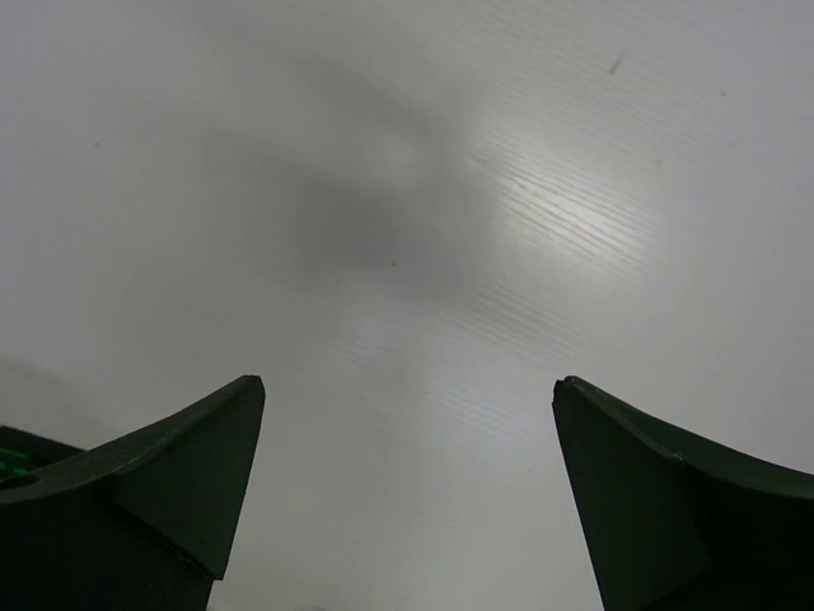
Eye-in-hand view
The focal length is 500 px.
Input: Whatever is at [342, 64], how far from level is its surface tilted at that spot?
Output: 0 degrees
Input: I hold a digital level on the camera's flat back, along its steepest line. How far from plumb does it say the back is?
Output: 71 degrees
